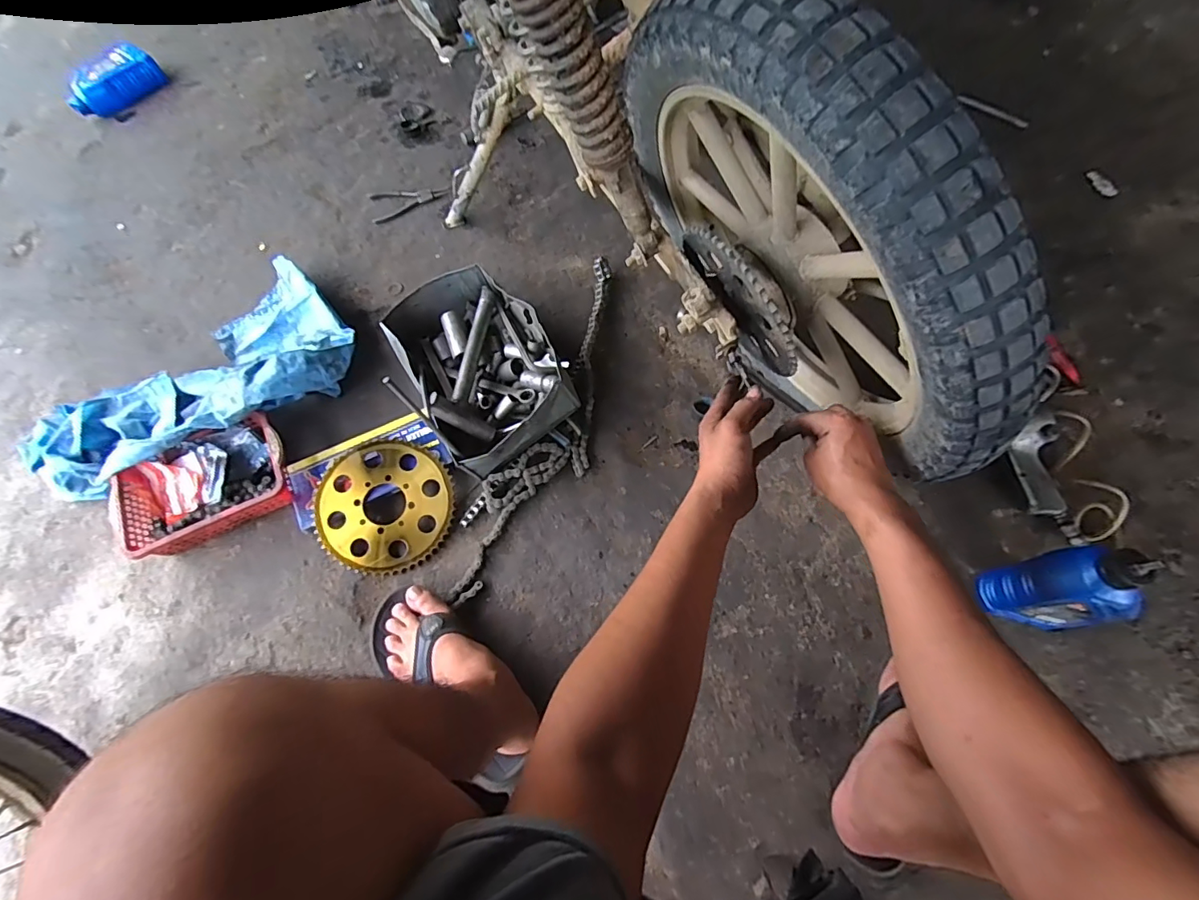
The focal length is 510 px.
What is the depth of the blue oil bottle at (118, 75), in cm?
117.8
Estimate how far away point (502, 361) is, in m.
0.784
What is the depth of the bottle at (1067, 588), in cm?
61.6
